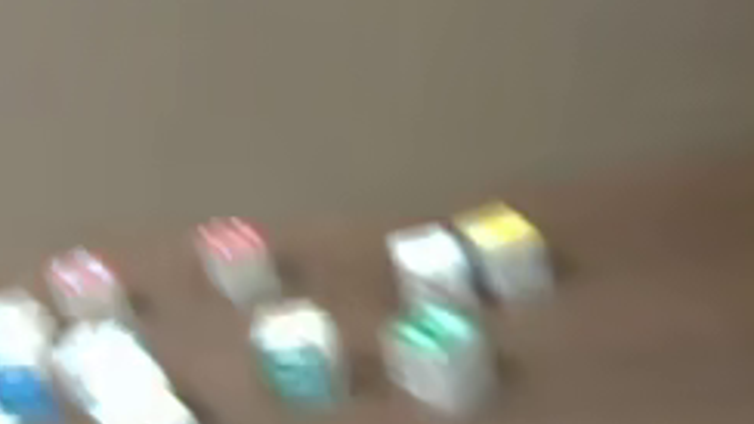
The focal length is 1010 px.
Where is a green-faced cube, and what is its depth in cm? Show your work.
Pixel: (434, 341)
Edges: (414, 308), (466, 413)
Size in the image = √((466 − 414)² + (413 − 308)²) = 117 px
Real size ≈ 5.1 cm
Depth = focal length × real size / size in the image = 1010 × 5.1 / 117 = 44.0 cm
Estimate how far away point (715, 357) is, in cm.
42.9
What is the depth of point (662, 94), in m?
0.61
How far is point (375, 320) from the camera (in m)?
0.52
